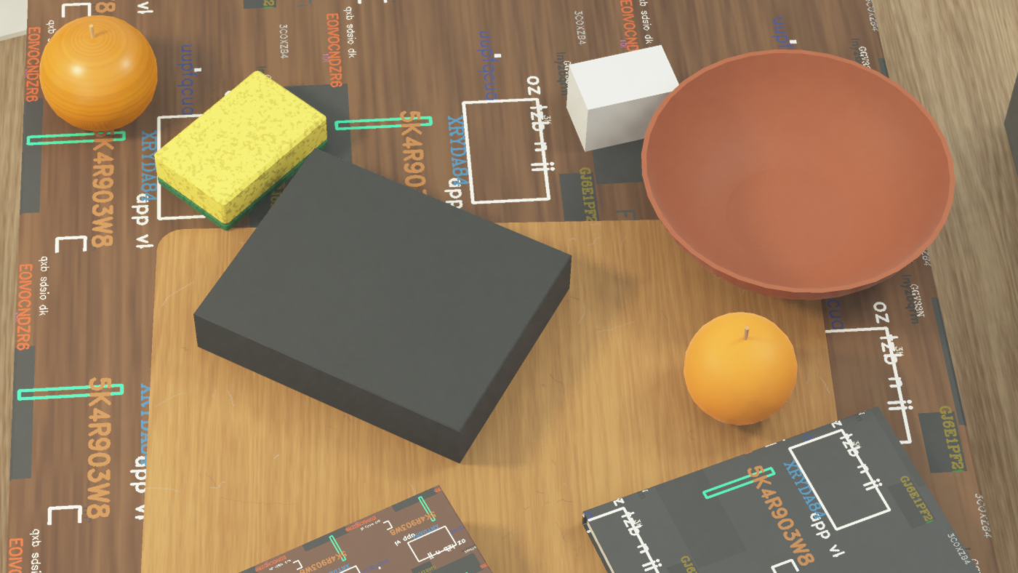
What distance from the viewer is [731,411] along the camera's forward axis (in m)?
1.479

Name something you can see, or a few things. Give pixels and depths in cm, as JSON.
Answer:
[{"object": "box", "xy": [385, 303], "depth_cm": 151.7}, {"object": "block", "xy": [617, 96], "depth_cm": 160.8}]

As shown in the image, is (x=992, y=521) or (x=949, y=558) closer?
(x=949, y=558)

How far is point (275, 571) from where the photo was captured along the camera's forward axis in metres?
1.405

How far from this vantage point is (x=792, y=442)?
1.491 m

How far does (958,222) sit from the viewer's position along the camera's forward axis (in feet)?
8.192

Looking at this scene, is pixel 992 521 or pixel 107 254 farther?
pixel 992 521

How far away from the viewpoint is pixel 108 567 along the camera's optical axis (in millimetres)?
1448

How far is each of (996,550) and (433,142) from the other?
86.2 cm

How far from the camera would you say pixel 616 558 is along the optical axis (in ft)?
4.732

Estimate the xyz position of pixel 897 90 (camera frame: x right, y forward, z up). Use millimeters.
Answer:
(239, 1601, 121)

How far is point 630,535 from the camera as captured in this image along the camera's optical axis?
145.1 centimetres

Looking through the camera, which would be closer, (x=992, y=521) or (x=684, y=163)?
(x=684, y=163)

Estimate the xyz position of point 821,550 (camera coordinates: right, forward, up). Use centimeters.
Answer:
(17.4, 144.8, -14.7)

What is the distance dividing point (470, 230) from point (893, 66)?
115.5cm

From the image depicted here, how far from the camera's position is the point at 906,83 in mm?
2601

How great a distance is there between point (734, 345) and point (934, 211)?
0.174m

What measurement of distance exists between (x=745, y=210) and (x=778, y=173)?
3.7cm
